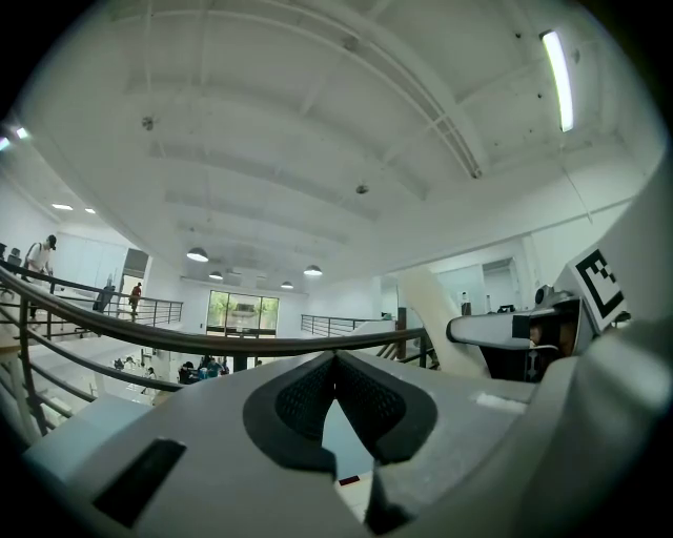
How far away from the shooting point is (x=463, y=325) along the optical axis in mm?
118

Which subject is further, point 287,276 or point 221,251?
point 287,276

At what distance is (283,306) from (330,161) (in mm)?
5820

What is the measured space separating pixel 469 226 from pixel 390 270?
1.99m

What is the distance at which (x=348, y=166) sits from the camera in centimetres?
276.7

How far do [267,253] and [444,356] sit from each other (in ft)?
20.95

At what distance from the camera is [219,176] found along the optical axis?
2.73 meters

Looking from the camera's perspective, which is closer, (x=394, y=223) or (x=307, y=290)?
(x=394, y=223)

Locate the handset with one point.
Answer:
(437, 306)

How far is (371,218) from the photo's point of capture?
13.834 ft

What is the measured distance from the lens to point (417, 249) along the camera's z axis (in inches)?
128.07

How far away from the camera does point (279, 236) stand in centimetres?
506.8

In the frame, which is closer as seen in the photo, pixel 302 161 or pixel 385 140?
pixel 385 140

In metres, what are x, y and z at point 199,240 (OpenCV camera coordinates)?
(-4.791, -1.038, 4.483)

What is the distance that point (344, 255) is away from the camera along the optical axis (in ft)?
17.77

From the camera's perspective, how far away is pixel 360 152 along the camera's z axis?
2.30 m

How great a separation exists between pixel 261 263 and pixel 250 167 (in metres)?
4.35

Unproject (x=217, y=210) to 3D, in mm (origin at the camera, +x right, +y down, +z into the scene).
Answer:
(-3261, -1618, 3593)
